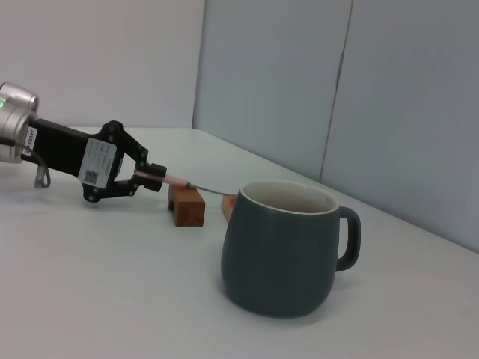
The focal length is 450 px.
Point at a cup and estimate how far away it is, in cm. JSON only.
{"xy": [280, 262], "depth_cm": 32.9}
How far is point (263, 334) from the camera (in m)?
0.326
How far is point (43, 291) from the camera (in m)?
0.338
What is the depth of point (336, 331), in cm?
34.2
